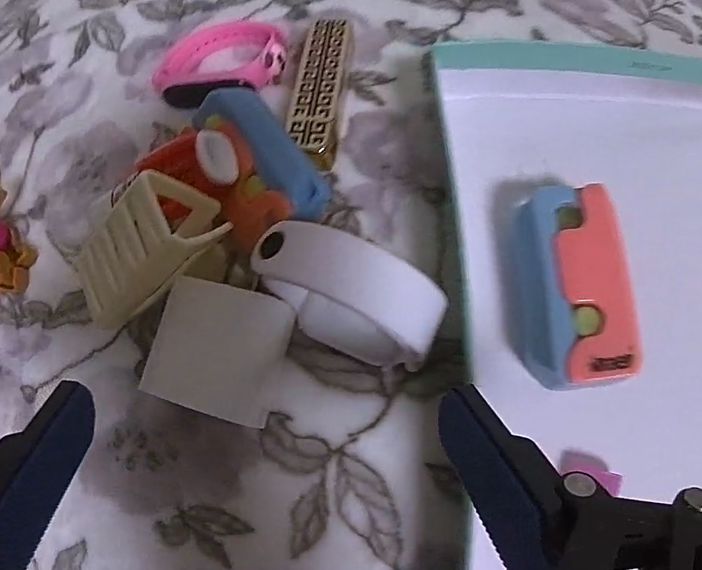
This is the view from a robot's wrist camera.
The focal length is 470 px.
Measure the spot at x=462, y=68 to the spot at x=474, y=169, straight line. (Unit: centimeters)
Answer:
4.4
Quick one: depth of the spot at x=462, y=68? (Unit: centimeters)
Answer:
17.9
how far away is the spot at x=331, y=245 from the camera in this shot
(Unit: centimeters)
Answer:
12.9
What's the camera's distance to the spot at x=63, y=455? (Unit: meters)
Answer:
0.084
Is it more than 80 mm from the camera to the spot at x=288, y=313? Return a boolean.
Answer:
true
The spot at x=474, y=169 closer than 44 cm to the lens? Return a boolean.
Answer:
true
